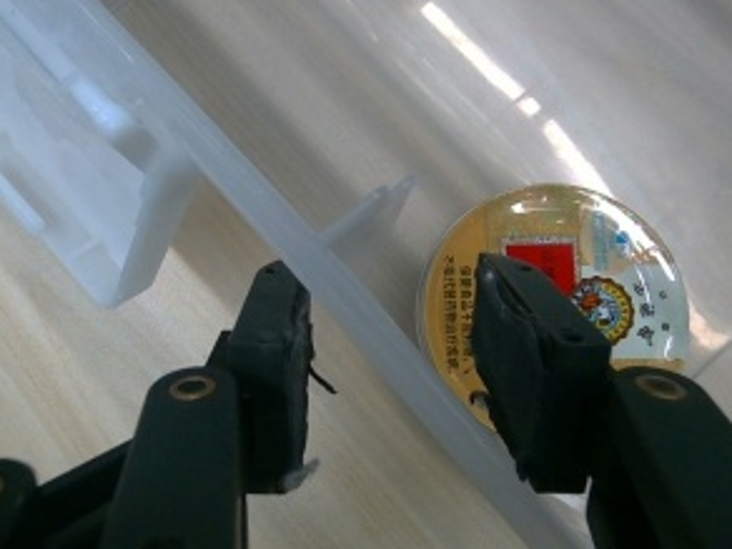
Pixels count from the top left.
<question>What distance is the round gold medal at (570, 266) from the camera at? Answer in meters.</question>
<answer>That's 0.146 m.</answer>
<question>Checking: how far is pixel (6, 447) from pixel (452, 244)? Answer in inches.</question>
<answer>The distance is about 5.8 in.</answer>
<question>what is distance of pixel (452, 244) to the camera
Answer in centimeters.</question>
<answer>Pixel (452, 244) sits about 14.7 cm away.</answer>
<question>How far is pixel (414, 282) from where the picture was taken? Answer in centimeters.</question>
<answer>17.0 cm, roughly.</answer>
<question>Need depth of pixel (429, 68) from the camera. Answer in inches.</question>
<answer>Roughly 7.0 in.</answer>
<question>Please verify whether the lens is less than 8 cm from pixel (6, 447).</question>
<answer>No</answer>
